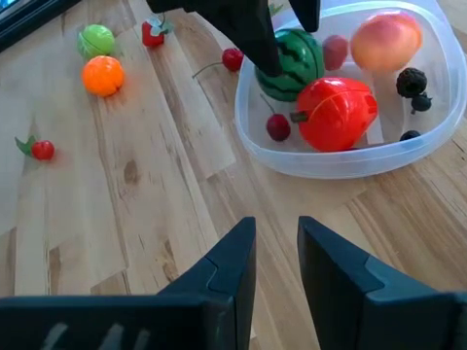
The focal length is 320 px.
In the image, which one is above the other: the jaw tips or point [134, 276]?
the jaw tips

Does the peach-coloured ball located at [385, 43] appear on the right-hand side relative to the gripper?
yep

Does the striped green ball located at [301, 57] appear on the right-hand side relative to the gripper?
yep

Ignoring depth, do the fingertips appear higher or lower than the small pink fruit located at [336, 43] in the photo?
lower

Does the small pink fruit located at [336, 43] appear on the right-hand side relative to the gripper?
yep

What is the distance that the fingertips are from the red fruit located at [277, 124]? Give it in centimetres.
around 19.4cm

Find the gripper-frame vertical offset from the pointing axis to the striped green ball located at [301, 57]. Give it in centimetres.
5.7cm up

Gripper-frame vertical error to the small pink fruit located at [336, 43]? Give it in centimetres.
7.0cm up

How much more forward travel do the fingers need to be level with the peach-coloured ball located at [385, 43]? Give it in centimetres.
around 18.1cm

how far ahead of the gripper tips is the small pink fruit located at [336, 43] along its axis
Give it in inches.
around 9.1in

